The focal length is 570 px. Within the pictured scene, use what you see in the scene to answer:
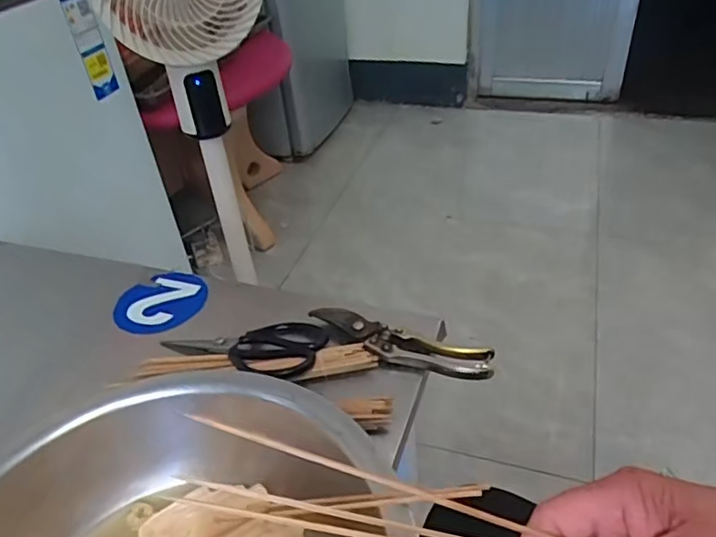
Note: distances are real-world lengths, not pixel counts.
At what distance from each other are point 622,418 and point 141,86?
1.275 metres

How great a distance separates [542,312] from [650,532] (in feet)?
3.929

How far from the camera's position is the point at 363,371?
0.600 meters

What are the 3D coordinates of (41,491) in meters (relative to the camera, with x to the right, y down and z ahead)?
(-0.252, 0.178, 0.454)

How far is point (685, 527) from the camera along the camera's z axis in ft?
0.811

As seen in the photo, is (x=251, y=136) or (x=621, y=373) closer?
(x=621, y=373)

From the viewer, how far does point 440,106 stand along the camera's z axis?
2447mm

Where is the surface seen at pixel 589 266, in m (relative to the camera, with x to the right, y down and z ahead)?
(0.622, -0.006, 1.531)

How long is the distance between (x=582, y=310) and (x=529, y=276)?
0.171m

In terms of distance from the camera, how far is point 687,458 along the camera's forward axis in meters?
1.114

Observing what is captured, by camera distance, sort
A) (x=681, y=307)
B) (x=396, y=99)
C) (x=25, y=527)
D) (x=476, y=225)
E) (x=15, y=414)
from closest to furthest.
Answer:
(x=25, y=527) → (x=15, y=414) → (x=681, y=307) → (x=476, y=225) → (x=396, y=99)

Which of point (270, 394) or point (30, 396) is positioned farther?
point (30, 396)

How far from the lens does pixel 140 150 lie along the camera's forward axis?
1.284 m

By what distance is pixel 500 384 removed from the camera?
1239 mm

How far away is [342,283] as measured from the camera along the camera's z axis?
1.632m

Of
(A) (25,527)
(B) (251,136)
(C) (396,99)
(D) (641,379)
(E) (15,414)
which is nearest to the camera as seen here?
(A) (25,527)

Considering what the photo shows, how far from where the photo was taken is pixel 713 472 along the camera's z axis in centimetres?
108.1

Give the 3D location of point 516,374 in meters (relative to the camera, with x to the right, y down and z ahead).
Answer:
(0.351, 0.236, 1.266)

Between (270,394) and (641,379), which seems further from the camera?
(641,379)

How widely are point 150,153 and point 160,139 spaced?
42.9 centimetres

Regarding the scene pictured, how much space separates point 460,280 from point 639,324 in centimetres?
47.9

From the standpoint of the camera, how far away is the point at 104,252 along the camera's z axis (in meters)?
1.478

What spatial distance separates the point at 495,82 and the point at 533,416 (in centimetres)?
163.7
